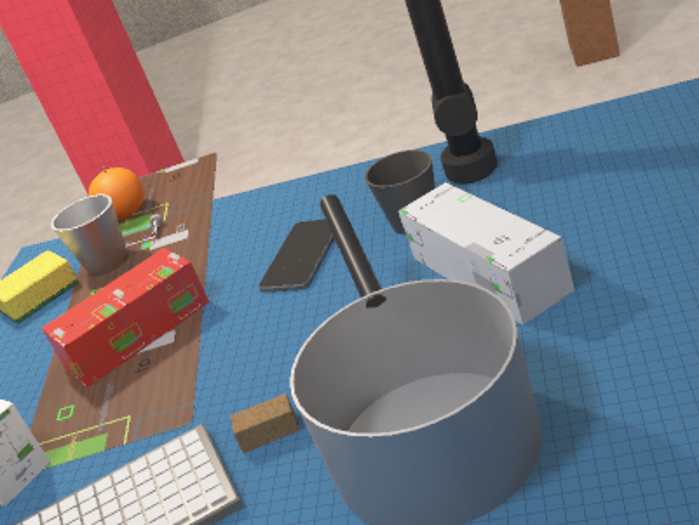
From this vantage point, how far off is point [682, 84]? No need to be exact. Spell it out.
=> One hundred thirty-one centimetres
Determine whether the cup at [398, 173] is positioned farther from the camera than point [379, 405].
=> Yes
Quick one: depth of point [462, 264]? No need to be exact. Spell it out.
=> One hundred five centimetres
